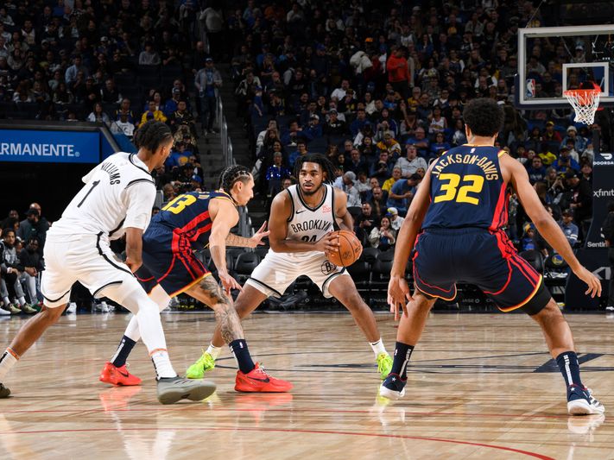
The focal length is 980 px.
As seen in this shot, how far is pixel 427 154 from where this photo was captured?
63.0 feet

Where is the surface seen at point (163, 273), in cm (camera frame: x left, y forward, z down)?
(104, 712, 31)

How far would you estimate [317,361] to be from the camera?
852 centimetres

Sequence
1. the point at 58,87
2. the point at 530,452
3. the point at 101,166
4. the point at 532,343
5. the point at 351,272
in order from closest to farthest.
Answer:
the point at 530,452
the point at 101,166
the point at 532,343
the point at 351,272
the point at 58,87

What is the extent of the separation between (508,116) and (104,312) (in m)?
8.43

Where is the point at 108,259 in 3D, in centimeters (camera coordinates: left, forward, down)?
(125, 618, 19)

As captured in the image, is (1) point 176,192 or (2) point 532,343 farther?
(1) point 176,192

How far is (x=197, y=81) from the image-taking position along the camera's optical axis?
22.0 m

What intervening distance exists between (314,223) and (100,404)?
86.2 inches

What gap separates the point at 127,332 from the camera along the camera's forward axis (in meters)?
7.07

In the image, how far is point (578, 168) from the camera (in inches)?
721

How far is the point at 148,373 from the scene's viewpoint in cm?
770

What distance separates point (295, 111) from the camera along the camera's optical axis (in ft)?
71.0

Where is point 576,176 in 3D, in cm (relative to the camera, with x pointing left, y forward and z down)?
(-491, 1782, -97)

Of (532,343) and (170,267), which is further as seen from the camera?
(532,343)

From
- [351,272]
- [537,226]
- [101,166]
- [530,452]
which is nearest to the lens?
[530,452]

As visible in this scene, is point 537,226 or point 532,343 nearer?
point 537,226

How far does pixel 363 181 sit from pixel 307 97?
391 cm

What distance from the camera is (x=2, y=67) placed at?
72.5 feet

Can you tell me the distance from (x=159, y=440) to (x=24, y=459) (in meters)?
0.66

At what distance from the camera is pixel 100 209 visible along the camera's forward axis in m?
6.26

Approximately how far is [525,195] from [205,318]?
1012 centimetres

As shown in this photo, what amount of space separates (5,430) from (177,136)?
14989 mm
